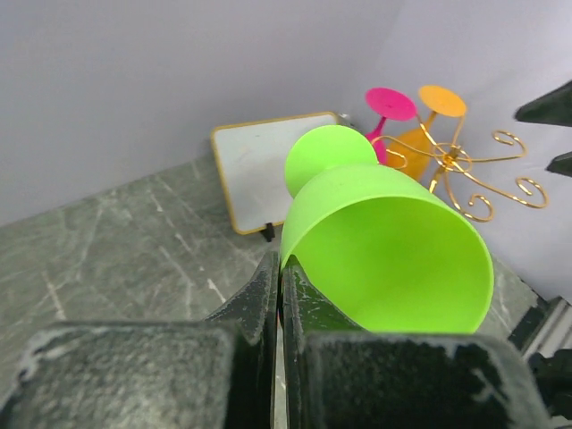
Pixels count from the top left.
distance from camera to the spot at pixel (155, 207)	69.5 cm
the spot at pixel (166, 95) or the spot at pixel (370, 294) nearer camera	The spot at pixel (370, 294)
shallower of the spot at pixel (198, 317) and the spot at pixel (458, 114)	The spot at pixel (458, 114)
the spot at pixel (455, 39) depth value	75.8 cm
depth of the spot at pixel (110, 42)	49.3 cm
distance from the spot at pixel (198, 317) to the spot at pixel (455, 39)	78.0 cm
